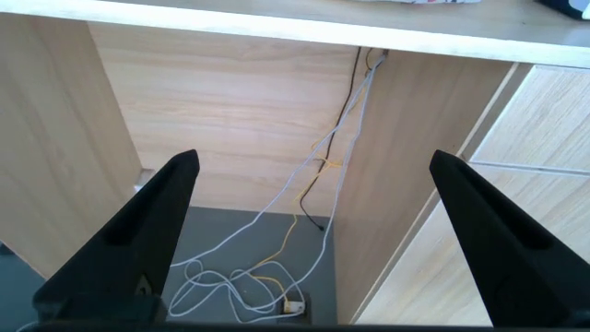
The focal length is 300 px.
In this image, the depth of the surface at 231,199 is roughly 1.286 meters.
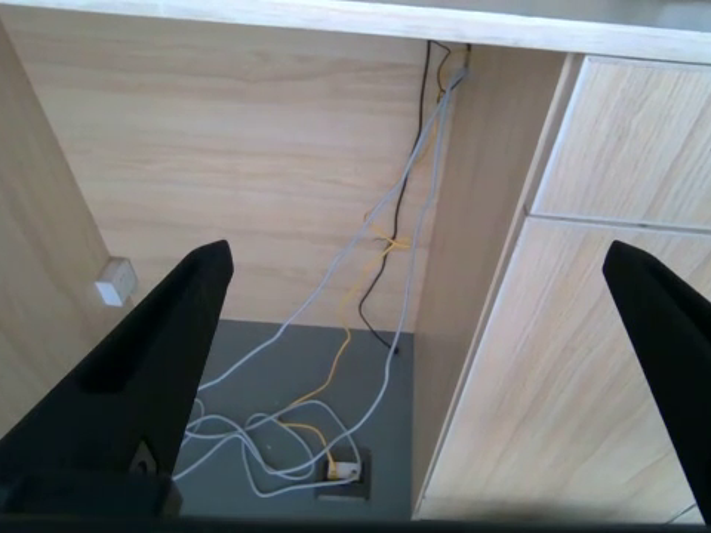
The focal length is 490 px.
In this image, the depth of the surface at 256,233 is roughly 1.144 meters.
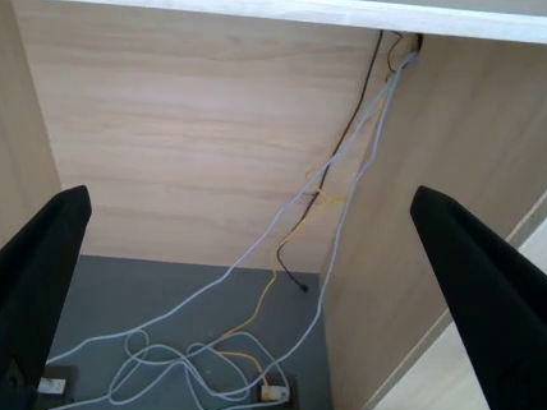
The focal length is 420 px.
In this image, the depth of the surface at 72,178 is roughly 1.077 meters.
